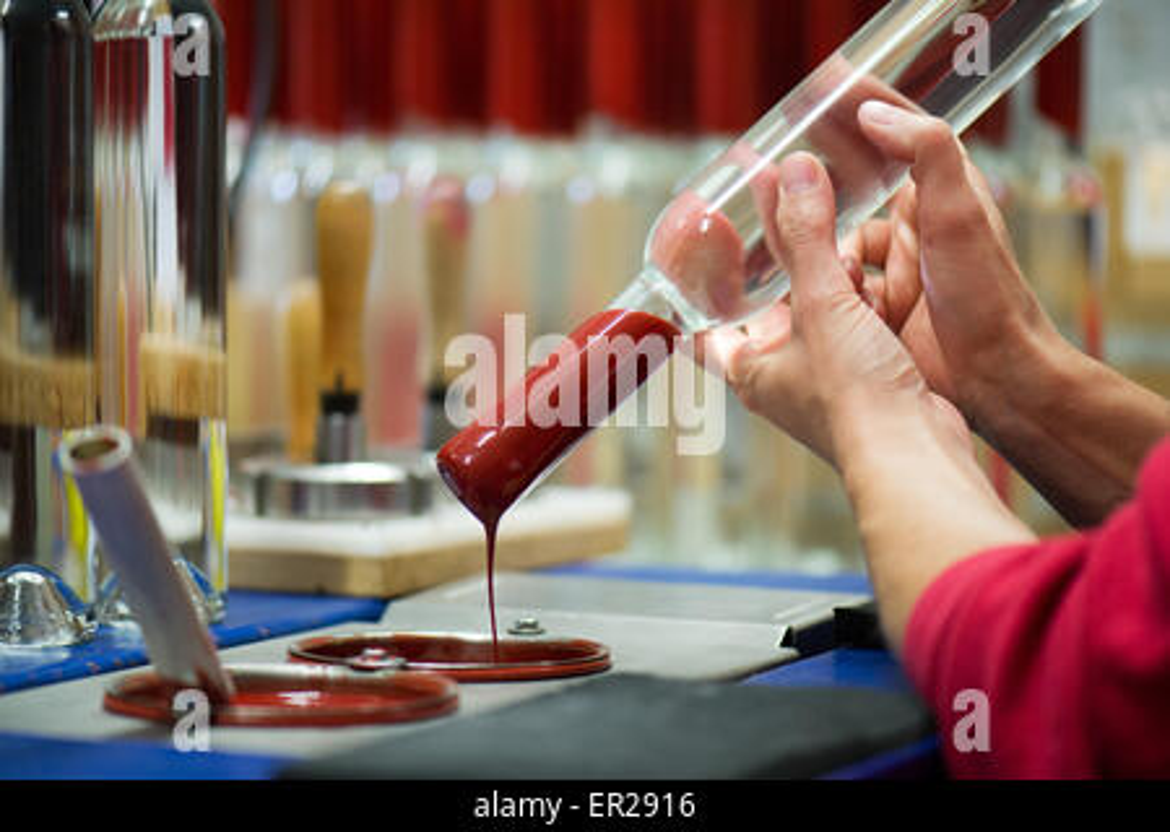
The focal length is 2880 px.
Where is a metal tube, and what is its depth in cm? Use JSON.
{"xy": [144, 560], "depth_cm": 110.9}
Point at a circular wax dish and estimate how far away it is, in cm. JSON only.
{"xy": [297, 698], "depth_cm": 116.8}
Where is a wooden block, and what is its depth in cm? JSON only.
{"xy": [422, 547], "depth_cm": 158.5}
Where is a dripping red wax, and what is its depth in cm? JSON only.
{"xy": [539, 440], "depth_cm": 121.5}
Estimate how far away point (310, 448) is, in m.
1.708
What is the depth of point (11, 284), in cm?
131.8
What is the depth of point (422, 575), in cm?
158.6
